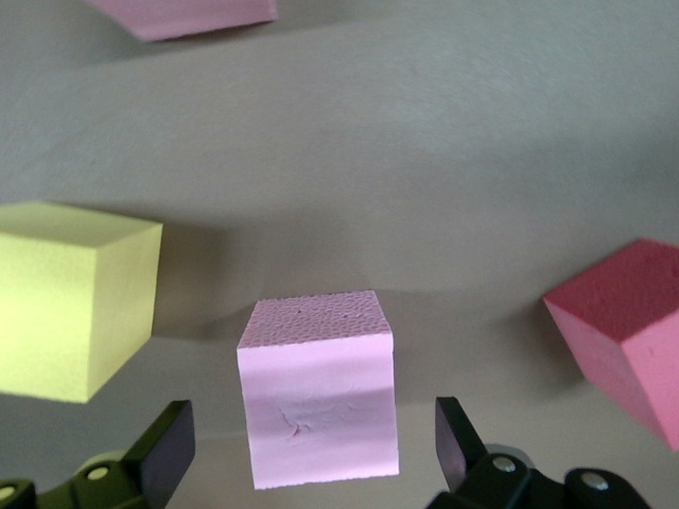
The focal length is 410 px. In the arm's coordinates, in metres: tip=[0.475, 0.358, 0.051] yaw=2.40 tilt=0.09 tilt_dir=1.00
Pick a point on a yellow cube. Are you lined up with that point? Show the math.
Yellow cube: pixel (79, 269)
Where the gripper would land: (314, 405)
Error right in the image ≈ -0.080 m
Error up in the image ≈ 0.059 m
Image right, in the arm's axes = (cos(yaw), sin(yaw)) = (cos(2.40), sin(2.40)) = (-0.737, 0.675)
Image up, in the arm's axes = (-sin(yaw), cos(yaw)) = (-0.675, -0.737)
Move = error right × image right + error up × image up = -0.080 × (-0.737, 0.675) + 0.059 × (-0.675, -0.737) = (0.019, -0.097) m
Target = tip + move = (0.475, 0.358) + (0.019, -0.097) = (0.494, 0.261) m
Distance to move = √(0.019² + (-0.097)²) = 0.099 m
Lined up (within 0.02 m)? 0.099 ≥ 0.02, so no
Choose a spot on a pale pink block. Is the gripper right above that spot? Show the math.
Pale pink block: pixel (154, 20)
Where the gripper would land: (314, 405)
Error right in the image ≈ -0.062 m
Error up in the image ≈ 0.151 m
Image right, in the arm's axes = (cos(yaw), sin(yaw)) = (cos(2.40), sin(2.40)) = (-0.737, 0.675)
Image up, in the arm's axes = (-sin(yaw), cos(yaw)) = (-0.675, -0.737)
Move = error right × image right + error up × image up = -0.062 × (-0.737, 0.675) + 0.151 × (-0.675, -0.737) = (-0.056, -0.153) m
Target = tip + move = (0.475, 0.358) + (-0.056, -0.153) = (0.419, 0.205) m
Distance to move = √((-0.056)² + (-0.153)²) = 0.163 m
Lined up (within 0.02 m)? 0.163 ≥ 0.02, so no
